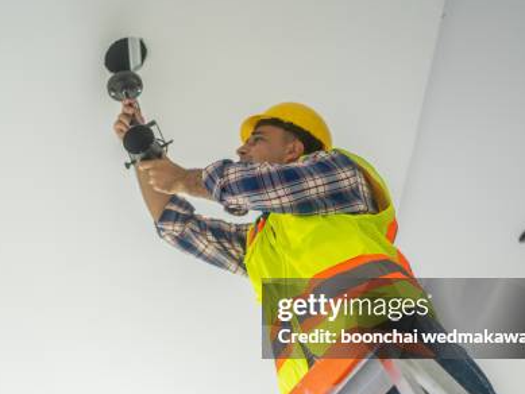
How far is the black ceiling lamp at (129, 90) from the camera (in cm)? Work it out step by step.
Opposite edges: (117, 39), (150, 158)
Real size ~ 31.6 cm
Size in the image = sqrt((150 - 117)**2 + (158 - 39)**2) = 123 px
Focal length ~ 510 px
Depth = focal length * real size / size in the image = 510 * 31.6 / 123 = 131.0 cm
